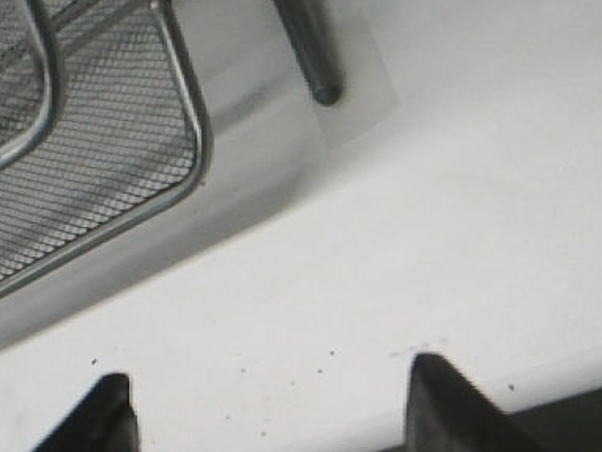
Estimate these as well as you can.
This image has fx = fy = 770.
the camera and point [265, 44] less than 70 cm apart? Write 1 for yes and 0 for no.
1
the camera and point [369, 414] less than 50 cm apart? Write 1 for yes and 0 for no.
1
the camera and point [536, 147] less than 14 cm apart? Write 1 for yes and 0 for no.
0
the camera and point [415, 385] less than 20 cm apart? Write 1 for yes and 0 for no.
1
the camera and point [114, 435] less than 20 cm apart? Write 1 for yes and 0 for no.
1
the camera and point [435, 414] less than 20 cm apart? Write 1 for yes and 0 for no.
1
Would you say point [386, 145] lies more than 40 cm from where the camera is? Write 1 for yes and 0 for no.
0
